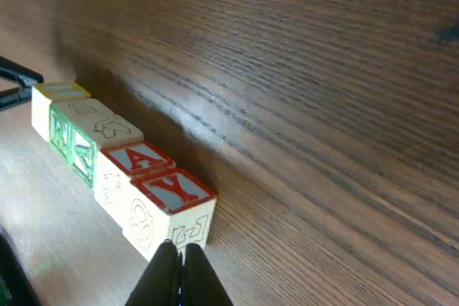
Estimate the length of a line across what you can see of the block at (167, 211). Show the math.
Real size ≈ 4.3 cm
Endpoints: (126, 222), (215, 200)
Apparent size = √((215 - 126)² + (222 - 200)²) = 92 px
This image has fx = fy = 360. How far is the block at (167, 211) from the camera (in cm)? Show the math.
Distance from the camera = focal length × real size / apparent size = 360 × 4.3 / 92 = 16.8 cm
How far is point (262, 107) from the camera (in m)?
0.140
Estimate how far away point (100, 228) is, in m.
0.265
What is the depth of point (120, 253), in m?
0.246
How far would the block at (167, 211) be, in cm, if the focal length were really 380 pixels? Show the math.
Distance from the camera = focal length × real size / apparent size = 380 × 4.3 / 92 = 17.8 cm
